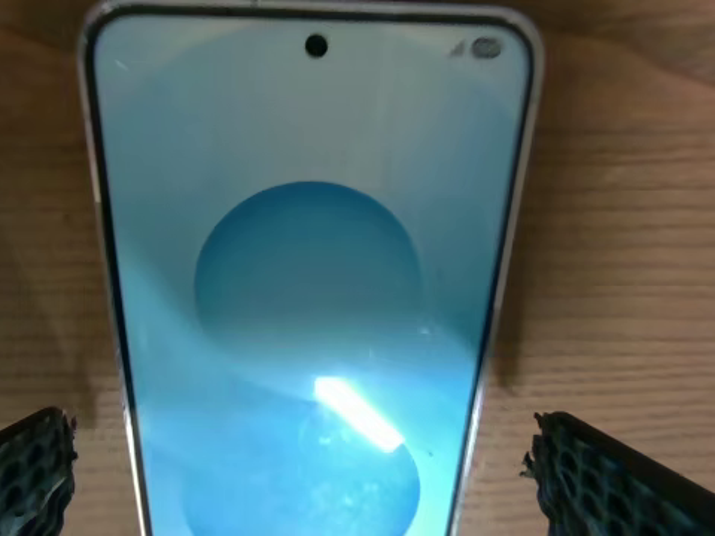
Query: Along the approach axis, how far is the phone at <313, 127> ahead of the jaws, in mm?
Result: about 7 mm
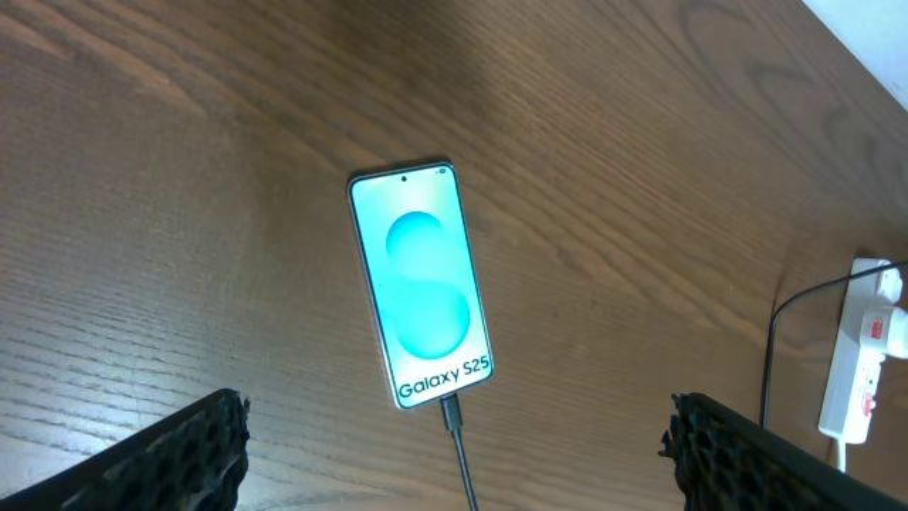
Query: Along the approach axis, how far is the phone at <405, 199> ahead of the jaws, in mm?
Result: about 196 mm
